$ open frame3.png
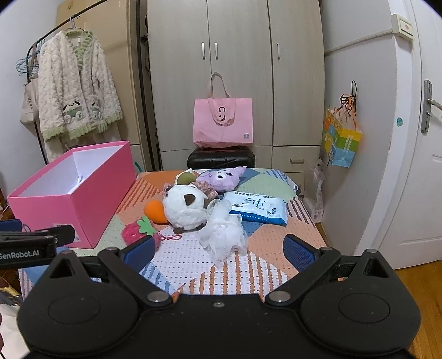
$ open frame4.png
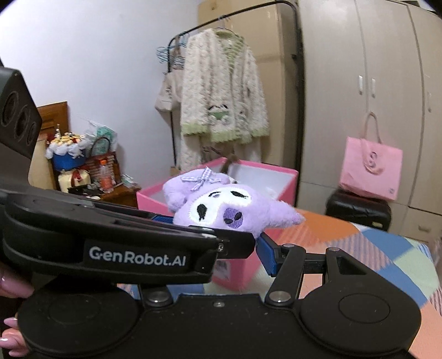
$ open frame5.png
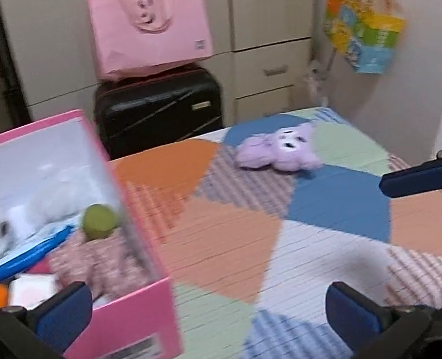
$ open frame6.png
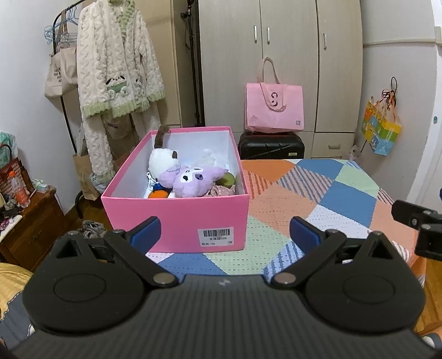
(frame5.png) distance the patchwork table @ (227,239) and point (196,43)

Roughly 766mm.

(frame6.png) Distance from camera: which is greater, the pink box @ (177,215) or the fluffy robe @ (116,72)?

It would be the fluffy robe.

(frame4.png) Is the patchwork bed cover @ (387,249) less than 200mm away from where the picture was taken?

nope

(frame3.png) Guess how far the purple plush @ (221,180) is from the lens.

The depth is 431mm.

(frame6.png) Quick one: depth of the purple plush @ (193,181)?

Approximately 332mm.

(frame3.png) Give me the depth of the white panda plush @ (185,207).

Around 318mm.

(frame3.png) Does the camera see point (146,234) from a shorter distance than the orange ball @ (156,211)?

yep

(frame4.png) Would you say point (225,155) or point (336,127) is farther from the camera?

Point (225,155) is the farther one.

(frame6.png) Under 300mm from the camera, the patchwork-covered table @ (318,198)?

nope

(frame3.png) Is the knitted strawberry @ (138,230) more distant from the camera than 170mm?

yep

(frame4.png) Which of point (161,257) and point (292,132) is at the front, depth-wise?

Looks like point (161,257).

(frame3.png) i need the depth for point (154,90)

The camera is 1051mm from point (154,90).

